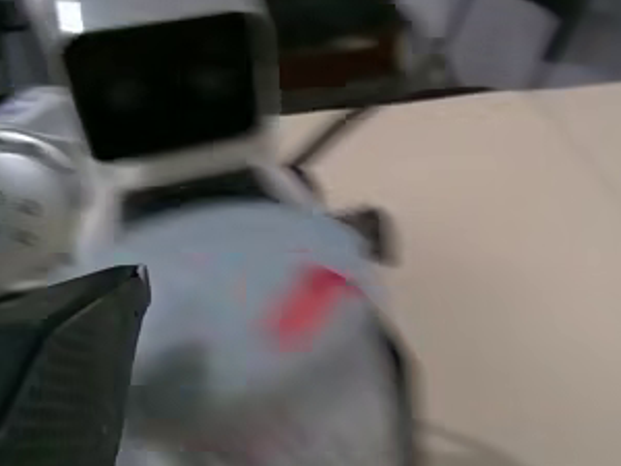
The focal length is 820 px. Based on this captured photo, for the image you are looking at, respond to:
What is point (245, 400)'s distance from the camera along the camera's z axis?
0.392ft

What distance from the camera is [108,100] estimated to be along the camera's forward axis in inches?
6.76

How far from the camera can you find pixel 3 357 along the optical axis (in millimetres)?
72

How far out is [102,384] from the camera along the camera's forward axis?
0.09 m

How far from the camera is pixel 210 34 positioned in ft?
0.55

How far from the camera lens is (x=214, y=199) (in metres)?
0.19
